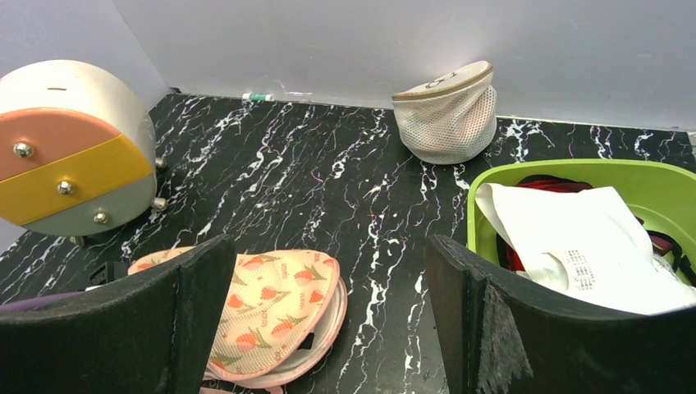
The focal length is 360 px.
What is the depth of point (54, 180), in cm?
51.9
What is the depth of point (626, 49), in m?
0.52
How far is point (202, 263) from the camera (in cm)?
11.3
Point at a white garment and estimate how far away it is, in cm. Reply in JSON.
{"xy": [576, 235], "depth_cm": 35.3}
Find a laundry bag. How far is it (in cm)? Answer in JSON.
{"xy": [446, 108], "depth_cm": 55.0}
